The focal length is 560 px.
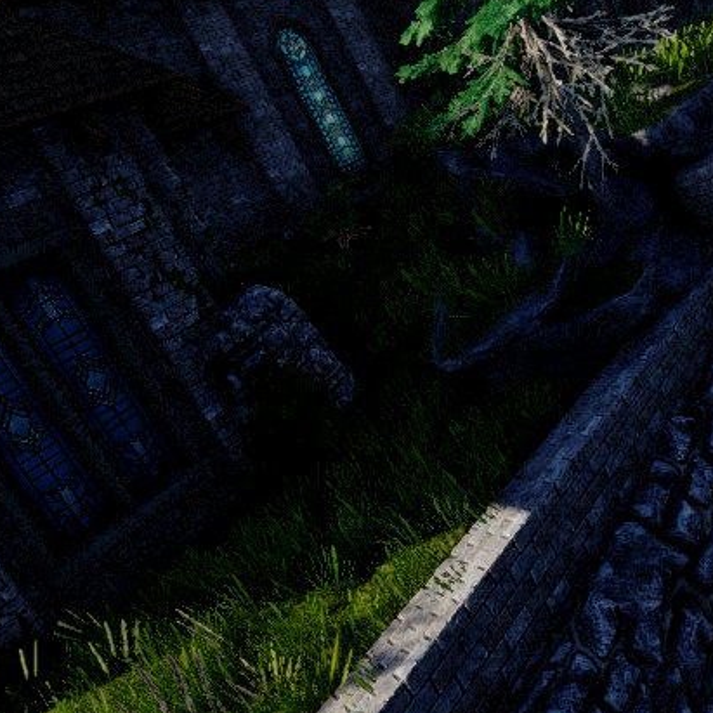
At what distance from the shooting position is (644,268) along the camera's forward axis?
7073 millimetres

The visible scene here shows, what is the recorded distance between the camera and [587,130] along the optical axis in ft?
25.4

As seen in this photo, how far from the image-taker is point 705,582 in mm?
5746

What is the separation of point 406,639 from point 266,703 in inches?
52.8

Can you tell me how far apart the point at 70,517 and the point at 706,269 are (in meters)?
9.39

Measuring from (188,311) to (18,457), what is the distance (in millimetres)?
2739

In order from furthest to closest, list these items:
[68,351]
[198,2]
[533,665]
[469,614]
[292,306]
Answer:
[198,2]
[292,306]
[68,351]
[533,665]
[469,614]

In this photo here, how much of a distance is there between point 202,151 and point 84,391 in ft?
20.3

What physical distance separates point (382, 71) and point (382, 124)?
1.41m

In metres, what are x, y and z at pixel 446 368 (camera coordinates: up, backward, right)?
(-0.10, -7.10, 1.15)

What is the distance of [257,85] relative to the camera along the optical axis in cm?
1196

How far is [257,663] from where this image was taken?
205 inches

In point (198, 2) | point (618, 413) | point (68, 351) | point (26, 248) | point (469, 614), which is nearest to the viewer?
point (469, 614)

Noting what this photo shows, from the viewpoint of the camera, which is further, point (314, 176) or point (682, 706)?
point (314, 176)

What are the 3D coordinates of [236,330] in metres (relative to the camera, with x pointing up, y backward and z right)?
(0.44, -8.19, -1.75)

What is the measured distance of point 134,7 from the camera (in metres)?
10.7

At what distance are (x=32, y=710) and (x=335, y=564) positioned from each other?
3.77 m

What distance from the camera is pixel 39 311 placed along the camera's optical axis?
7.30 meters

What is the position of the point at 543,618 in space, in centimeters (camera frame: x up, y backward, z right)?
(-236, -538, 173)

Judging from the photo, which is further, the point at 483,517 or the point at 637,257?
the point at 637,257

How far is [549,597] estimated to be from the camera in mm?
5439

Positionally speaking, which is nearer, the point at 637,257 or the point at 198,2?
the point at 637,257

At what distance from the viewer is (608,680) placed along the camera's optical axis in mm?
5125
